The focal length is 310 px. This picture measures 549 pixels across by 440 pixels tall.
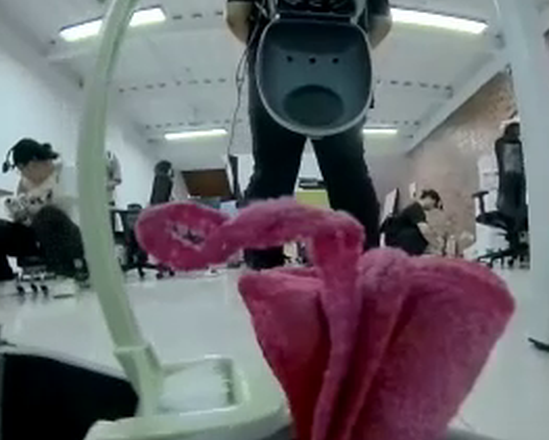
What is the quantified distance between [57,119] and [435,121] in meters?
5.957

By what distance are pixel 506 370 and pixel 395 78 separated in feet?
17.147

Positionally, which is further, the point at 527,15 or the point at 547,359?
the point at 527,15

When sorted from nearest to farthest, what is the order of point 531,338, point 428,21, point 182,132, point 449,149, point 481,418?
point 481,418, point 531,338, point 428,21, point 449,149, point 182,132

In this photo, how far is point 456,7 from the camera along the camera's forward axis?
2.901m

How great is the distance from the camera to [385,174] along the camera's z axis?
20.752 ft

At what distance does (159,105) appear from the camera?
5.690 meters

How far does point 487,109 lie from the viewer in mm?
3572

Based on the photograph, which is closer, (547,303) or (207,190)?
(547,303)

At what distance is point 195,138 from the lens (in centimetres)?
620.2

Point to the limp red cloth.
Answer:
(368, 353)

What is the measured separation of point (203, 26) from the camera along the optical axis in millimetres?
3536

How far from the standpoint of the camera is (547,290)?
342 millimetres

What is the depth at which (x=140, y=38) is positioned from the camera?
3776mm

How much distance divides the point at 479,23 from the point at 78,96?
533.5 cm

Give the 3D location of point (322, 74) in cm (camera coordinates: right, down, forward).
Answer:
(13.5, -45.4, 93.4)

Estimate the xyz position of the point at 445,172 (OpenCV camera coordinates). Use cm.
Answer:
(286.5, -88.5, 484.3)

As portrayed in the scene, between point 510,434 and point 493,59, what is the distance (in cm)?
473.0
